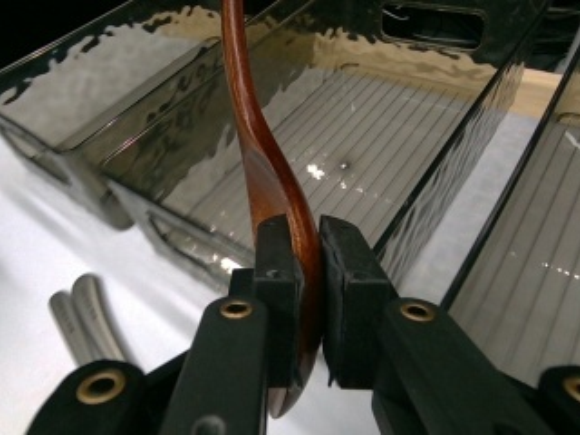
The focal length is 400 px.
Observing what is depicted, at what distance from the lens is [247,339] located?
0.061 m

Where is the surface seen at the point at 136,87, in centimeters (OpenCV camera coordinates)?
(-16.1, -13.6, 40.4)

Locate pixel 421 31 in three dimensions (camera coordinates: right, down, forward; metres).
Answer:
(0.104, -0.148, 0.320)

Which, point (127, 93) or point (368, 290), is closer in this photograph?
point (368, 290)

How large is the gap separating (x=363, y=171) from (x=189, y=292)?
0.474 ft

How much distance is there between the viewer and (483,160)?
0.274 meters

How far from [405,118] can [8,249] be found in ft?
1.047

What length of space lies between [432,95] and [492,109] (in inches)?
3.91

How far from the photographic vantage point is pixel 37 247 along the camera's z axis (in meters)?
0.279

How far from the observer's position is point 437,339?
62mm

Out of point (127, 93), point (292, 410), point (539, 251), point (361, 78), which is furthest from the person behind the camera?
point (127, 93)

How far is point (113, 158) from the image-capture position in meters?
0.210

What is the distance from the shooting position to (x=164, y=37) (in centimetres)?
41.2

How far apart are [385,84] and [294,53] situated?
87mm

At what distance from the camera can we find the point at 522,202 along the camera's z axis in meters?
0.250

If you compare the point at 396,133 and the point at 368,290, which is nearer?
the point at 368,290

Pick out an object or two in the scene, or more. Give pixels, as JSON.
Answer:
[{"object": "brown wooden spoon", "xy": [265, 164]}]

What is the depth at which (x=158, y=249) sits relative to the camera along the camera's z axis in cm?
24.4
